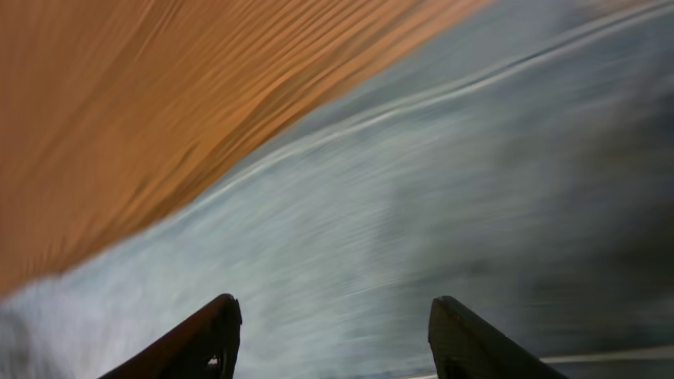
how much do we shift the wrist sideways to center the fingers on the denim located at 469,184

6 centimetres to the right, roughly.

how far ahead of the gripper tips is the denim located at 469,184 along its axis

Roughly 7 centimetres ahead of the tips.

